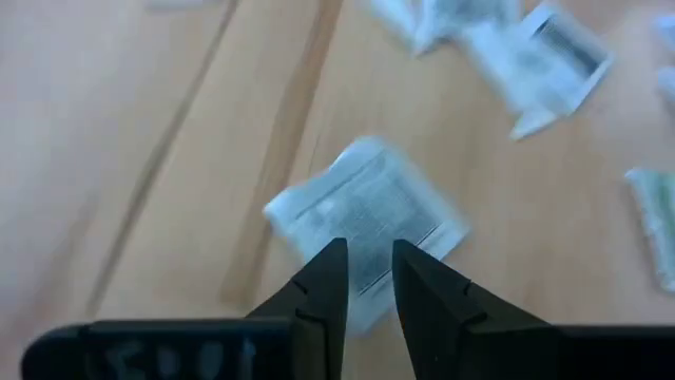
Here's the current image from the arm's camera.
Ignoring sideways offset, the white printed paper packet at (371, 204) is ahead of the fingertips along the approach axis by 23 mm.
